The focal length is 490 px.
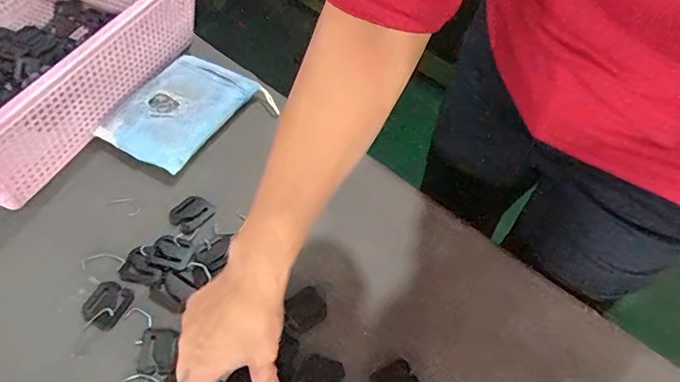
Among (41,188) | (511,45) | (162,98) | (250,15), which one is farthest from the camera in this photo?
(250,15)

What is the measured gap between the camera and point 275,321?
35.4 centimetres

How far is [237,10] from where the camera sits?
1743 mm

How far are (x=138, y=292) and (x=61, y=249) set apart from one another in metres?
0.097

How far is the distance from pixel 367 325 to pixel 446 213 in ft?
0.495

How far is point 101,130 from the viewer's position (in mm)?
548

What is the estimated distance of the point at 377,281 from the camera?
1.591 feet

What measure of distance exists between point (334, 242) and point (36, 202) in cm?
31.2

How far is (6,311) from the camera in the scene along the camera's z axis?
1.439ft

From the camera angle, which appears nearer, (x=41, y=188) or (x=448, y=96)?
(x=41, y=188)

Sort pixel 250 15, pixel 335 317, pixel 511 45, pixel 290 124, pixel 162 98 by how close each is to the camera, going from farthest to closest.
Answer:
pixel 250 15
pixel 162 98
pixel 335 317
pixel 511 45
pixel 290 124

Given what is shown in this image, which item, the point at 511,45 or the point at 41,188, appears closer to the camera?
the point at 511,45

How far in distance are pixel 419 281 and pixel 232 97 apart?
1.008ft

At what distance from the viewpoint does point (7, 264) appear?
467 millimetres

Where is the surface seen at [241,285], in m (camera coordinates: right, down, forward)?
(-0.069, 0.067, 0.346)

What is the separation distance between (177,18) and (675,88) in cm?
53.8

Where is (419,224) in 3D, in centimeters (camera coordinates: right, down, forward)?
(8.3, 3.5, 51.9)

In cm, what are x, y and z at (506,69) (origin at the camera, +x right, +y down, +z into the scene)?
(14.5, -10.6, 43.0)

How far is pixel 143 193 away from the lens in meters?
0.524

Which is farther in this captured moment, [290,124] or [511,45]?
[511,45]

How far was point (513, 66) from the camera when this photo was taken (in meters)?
0.418

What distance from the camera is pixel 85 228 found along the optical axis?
49.6cm

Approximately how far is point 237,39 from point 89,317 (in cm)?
151.8
